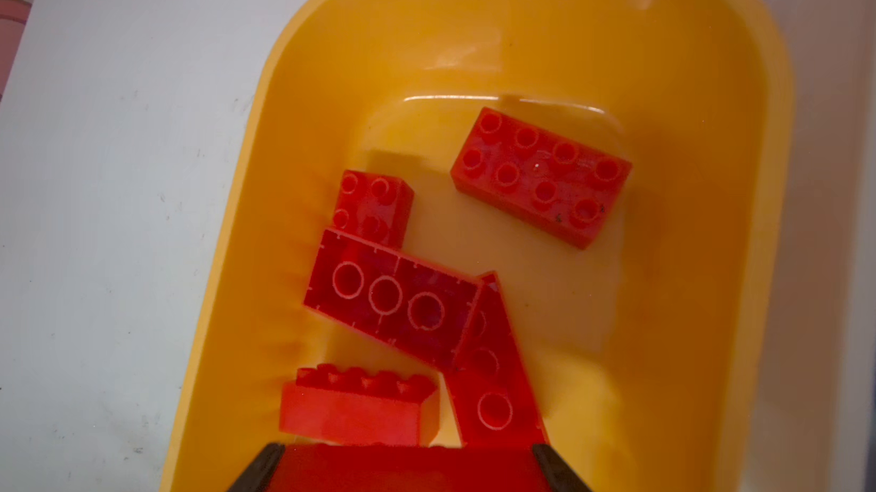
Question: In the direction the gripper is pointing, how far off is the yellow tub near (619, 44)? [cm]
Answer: About 8.1 cm.

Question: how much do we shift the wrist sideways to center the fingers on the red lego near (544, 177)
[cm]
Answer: 5.9 cm to the right.

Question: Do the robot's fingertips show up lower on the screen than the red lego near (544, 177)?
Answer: Yes.

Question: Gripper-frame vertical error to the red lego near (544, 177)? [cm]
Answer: 5.0 cm up.

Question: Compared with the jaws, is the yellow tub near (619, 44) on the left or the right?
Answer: Right.

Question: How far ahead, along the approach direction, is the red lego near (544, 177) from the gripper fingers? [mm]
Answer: About 79 mm.

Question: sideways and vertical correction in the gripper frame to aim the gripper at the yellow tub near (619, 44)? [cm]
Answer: 7.8 cm to the right; 9.4 cm up.

